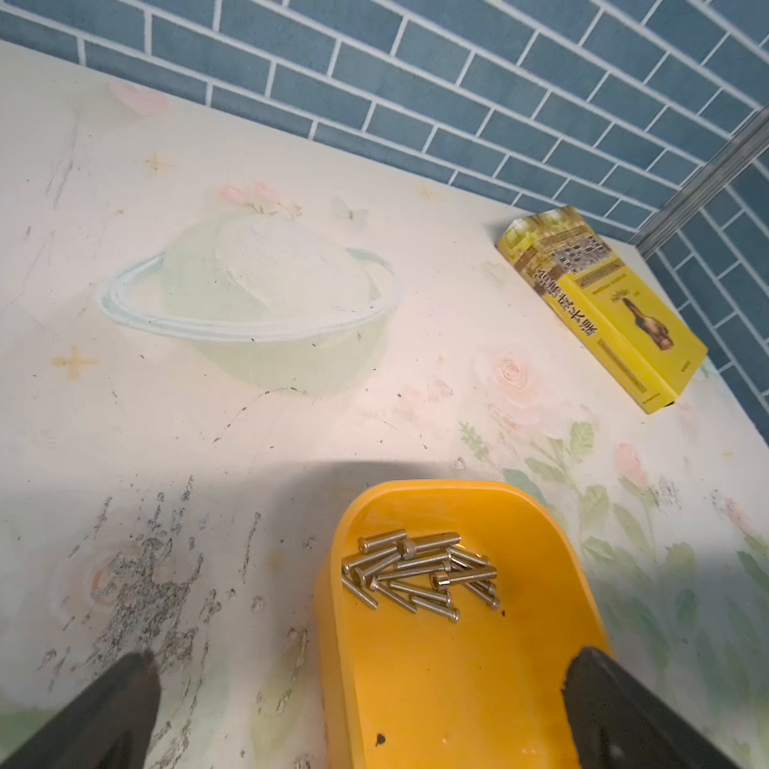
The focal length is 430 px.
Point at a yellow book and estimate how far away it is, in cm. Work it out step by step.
Pixel: (605, 305)
Endpoints: (524, 217), (684, 388)
Span in pixels = sqrt((684 - 524)^2 + (388 - 217)^2) = 234 px
Actual span: about 26.9 cm
Distance from the camera = focal length * actual span / span in pixels = 430 * 26.9 / 234 = 49.4 cm
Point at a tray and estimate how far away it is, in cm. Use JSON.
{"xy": [458, 680], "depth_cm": 26.6}
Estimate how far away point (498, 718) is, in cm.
26.4
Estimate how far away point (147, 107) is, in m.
0.422
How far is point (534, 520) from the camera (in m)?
0.280
